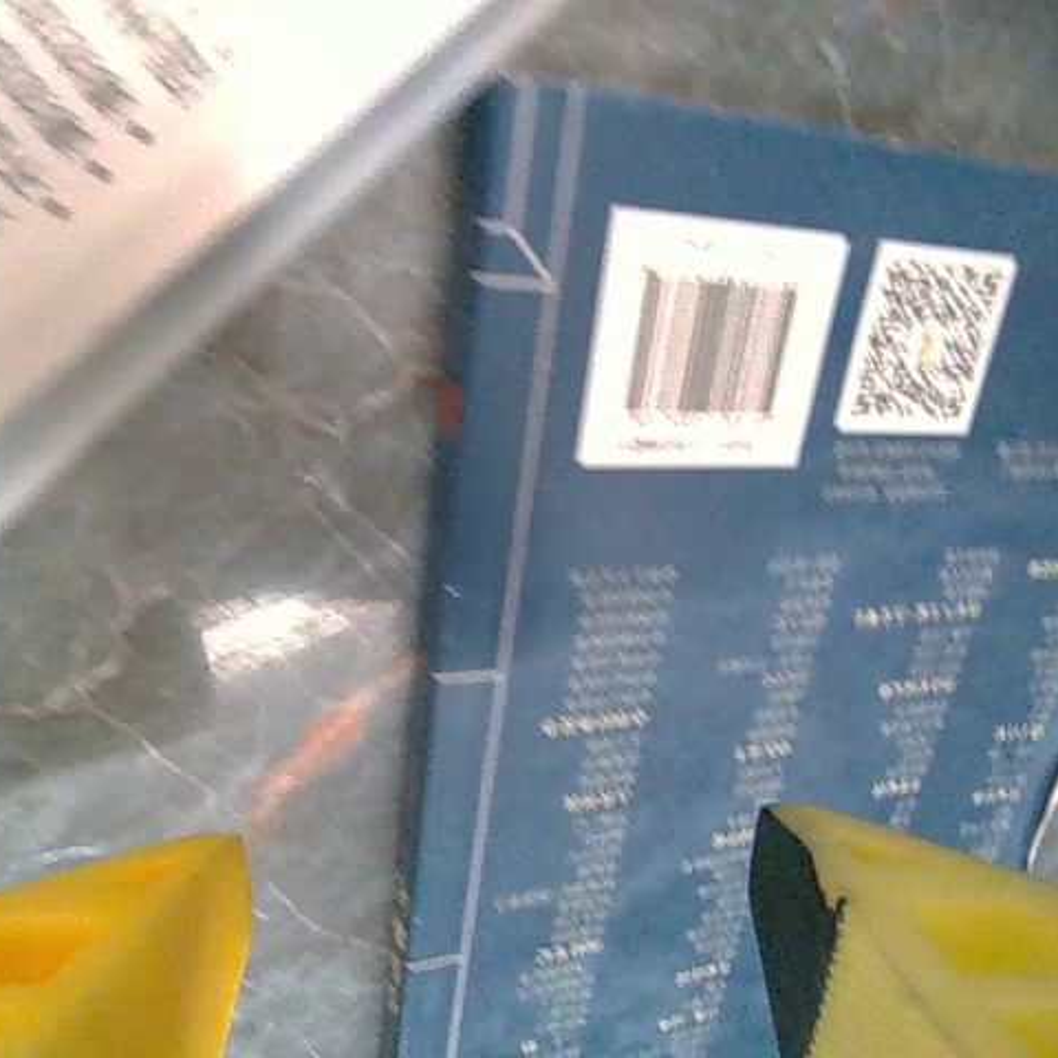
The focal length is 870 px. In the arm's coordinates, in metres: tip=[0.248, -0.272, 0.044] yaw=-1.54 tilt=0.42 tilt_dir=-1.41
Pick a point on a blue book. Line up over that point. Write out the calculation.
Blue book: pixel (818, 413)
Going straight down, the gripper lands at: (427, 737)
Error right in the picture ≈ 0.057 m
Error up in the picture ≈ 0.036 m
Picture right, in the arm's axes = (cos(yaw), sin(yaw)) = (cos(-1.54), sin(-1.54)) = (0.031, -1.000)
Picture up, in the arm's axes = (-sin(yaw), cos(yaw)) = (1.000, 0.031)
Move = error right × picture right + error up × picture up = 0.057 × (0.031, -1.000) + 0.036 × (1.000, 0.031) = (0.038, -0.056) m
Goal = tip + move = (0.248, -0.272) + (0.038, -0.056) = (0.286, -0.328) m
Distance to move = √(0.038² + (-0.056)²) = 0.068 m
Lined up before moving (within 0.02 m)? 0.068 ≥ 0.02, so no
